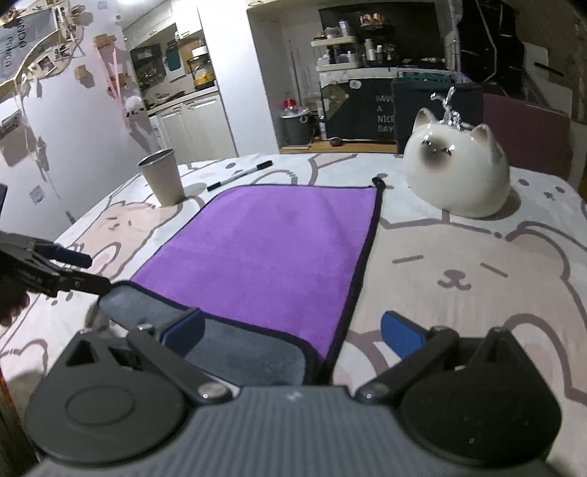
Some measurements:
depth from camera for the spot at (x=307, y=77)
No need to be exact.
Looking through the camera, the spot at (x=307, y=77) is about 2.1 meters away.
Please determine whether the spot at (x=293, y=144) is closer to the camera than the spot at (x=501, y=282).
no
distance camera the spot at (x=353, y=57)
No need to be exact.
The spot at (x=353, y=57) has a depth from the camera of 1.6 meters.
